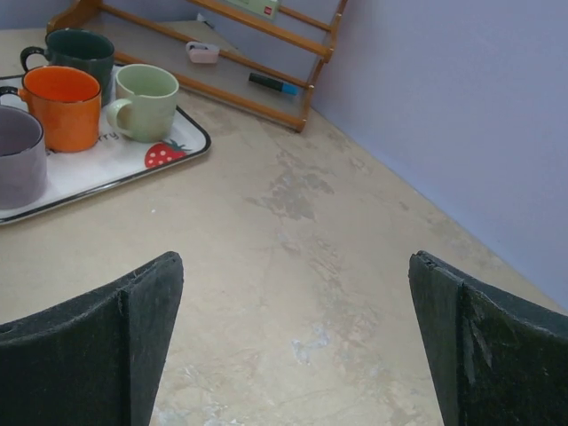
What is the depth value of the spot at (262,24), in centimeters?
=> Looks like 68.6 centimeters.
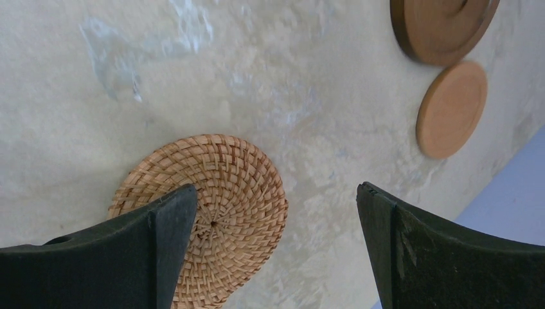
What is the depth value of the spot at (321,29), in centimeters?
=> Looks like 15.9 centimeters.
